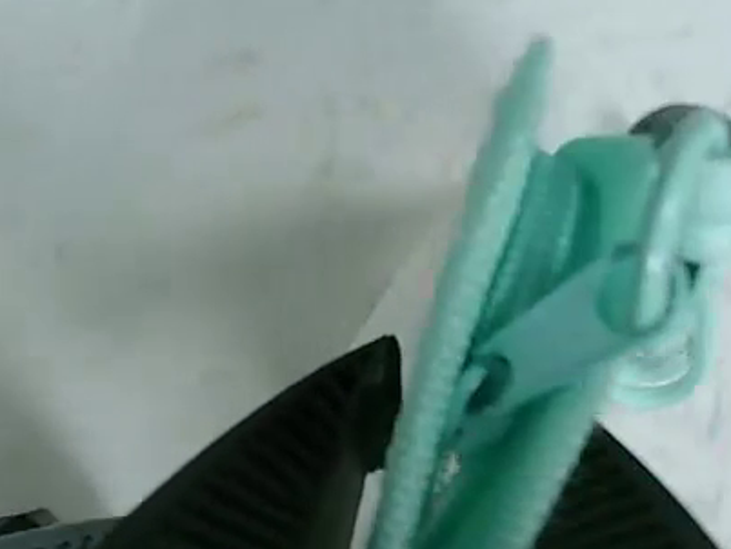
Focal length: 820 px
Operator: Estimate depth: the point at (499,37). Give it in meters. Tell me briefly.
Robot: Maybe 0.271 metres.
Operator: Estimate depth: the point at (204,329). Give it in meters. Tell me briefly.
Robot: Maybe 0.299 metres.
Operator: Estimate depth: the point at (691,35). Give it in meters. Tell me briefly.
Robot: Maybe 0.259 metres.
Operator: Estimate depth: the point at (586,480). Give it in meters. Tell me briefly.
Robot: Maybe 0.104 metres.
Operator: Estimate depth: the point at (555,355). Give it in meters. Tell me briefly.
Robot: Maybe 0.098 metres.
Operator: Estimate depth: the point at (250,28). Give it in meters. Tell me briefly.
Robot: Maybe 0.289 metres.
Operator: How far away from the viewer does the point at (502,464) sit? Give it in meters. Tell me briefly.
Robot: Roughly 0.103 metres from the viewpoint.
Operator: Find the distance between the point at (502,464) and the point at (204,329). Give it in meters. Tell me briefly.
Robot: About 0.209 metres apart.
